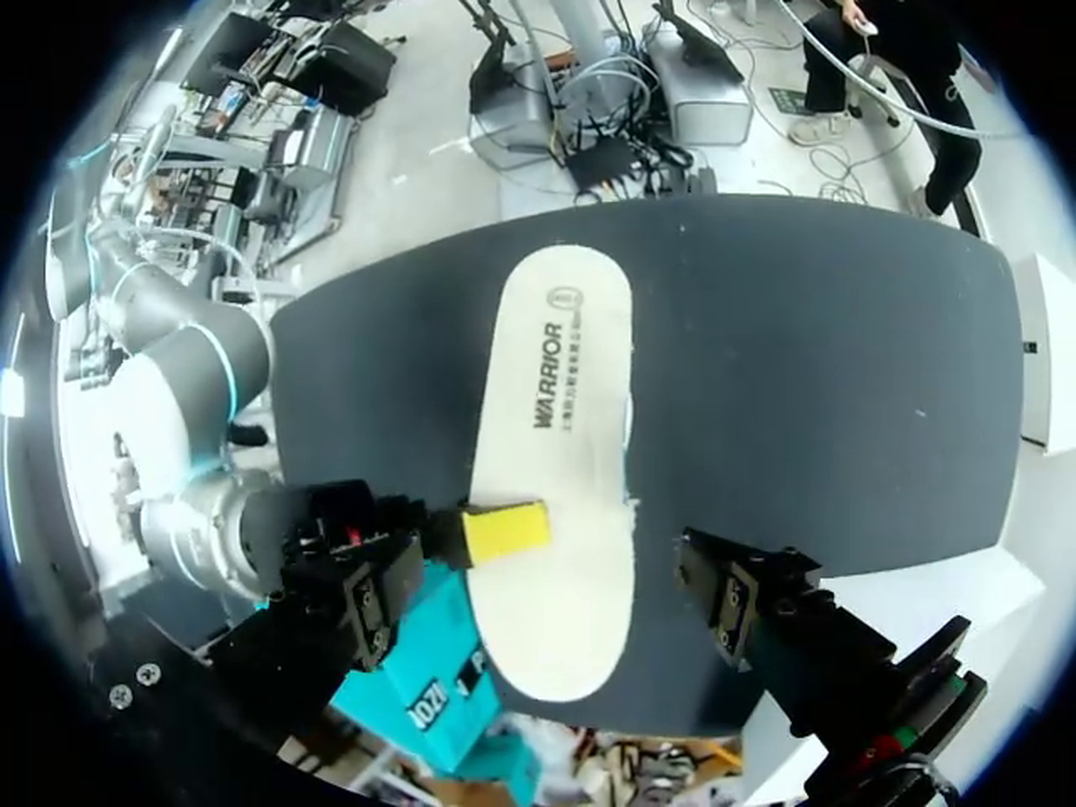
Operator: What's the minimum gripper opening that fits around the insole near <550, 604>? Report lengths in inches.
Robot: Approx. 2.8 inches
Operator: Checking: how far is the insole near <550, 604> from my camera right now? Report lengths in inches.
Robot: Approx. 6.3 inches
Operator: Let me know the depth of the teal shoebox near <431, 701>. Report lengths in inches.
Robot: Approx. 11.6 inches
